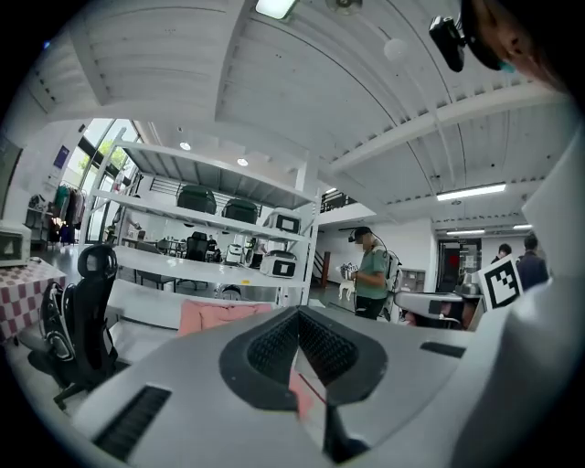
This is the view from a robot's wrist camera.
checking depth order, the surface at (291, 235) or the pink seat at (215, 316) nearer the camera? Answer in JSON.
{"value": "pink seat at (215, 316)"}
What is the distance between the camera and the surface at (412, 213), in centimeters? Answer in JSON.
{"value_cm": 392.6}
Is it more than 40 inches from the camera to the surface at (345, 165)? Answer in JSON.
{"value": true}
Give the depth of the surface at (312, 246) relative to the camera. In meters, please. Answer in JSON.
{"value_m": 1.401}
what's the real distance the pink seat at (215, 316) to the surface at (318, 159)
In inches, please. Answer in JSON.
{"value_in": 103.2}
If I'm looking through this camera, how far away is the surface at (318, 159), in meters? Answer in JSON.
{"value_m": 2.293}
